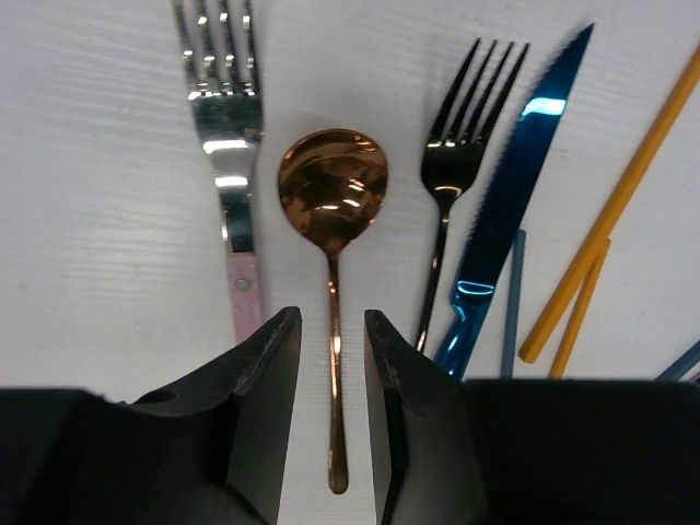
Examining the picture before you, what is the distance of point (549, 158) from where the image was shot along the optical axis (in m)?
0.168

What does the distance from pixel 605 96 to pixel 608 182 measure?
0.115ft

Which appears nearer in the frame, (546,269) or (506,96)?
(506,96)

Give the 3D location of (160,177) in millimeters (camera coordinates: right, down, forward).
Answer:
(-67, -33, 153)

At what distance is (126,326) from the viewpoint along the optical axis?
0.590 ft

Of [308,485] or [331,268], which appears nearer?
[331,268]

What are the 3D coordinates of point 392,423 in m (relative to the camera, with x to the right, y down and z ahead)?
(0.008, 0.027, 0.074)

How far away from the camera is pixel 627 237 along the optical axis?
190mm

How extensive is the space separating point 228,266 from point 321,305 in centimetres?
4.4

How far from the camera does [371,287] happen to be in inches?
7.30

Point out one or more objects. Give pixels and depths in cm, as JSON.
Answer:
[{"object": "copper spoon", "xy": [333, 181], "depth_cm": 14.0}, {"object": "black fork", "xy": [448, 186], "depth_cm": 16.6}, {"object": "pink fork", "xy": [232, 164], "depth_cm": 15.3}]

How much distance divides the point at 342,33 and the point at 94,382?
17.8 centimetres

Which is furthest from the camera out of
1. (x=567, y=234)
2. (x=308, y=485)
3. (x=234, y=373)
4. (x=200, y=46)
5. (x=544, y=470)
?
(x=308, y=485)

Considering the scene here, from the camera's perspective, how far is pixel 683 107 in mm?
165

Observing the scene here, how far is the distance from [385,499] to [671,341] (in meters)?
0.215

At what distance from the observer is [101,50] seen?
0.133 metres

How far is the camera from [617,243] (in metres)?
0.191

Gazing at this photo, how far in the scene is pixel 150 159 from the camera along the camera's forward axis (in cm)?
15.0
